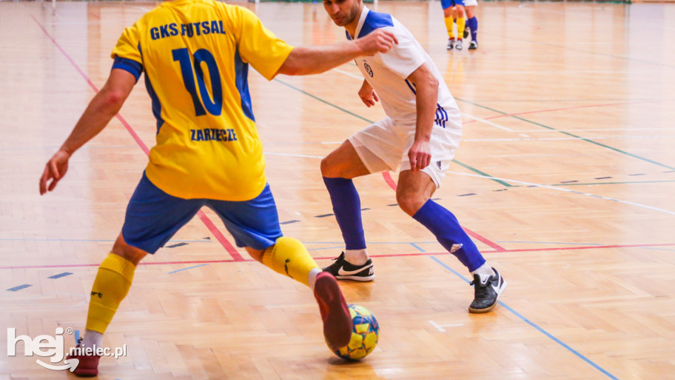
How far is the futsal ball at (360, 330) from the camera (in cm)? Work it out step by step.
Endpoints: (365, 307), (347, 360)
Physical span ≈ 21.0 cm
Span in the image = √((365 − 347)² + (360 − 307)²) = 56 px
Focal length ≈ 900 px
Distance from the camera = focal length × physical span ÷ span in the image = 900 × 21.0 ÷ 56 = 337.5 cm
